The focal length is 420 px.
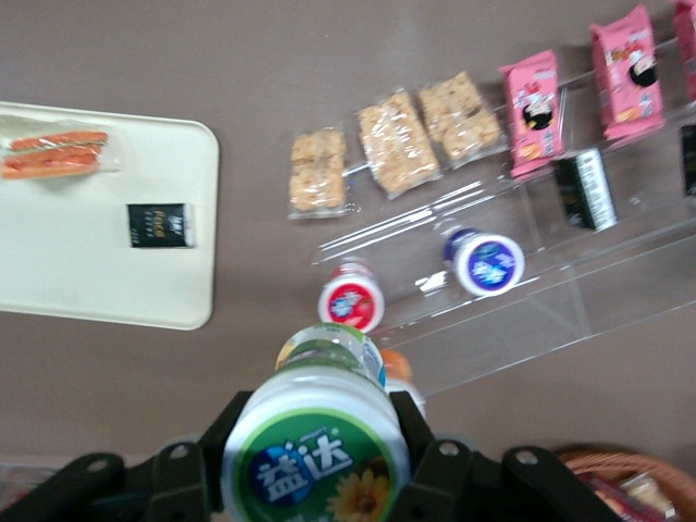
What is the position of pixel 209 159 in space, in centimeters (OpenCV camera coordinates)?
(-17.9, -12.8, 52.1)

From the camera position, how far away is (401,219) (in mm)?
527

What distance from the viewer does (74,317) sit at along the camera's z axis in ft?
1.833

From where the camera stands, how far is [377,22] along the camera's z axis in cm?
49.2

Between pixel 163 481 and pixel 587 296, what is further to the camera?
pixel 587 296

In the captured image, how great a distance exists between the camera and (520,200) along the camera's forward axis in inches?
20.43

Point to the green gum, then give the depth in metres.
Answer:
[317, 454], 0.115 metres

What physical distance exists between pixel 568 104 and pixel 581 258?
190 millimetres

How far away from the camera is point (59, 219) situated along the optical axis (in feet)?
1.766

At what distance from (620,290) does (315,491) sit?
55.4 cm

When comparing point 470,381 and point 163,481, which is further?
point 470,381

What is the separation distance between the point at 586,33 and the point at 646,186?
199 millimetres

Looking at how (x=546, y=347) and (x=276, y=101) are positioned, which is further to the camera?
(x=546, y=347)

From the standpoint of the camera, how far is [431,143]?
0.480 meters

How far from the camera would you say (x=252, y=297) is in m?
0.550

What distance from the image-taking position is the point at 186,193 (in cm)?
52.8

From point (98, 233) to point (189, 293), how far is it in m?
0.140

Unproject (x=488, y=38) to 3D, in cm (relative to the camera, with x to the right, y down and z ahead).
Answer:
(16.1, -26.4, 49.1)
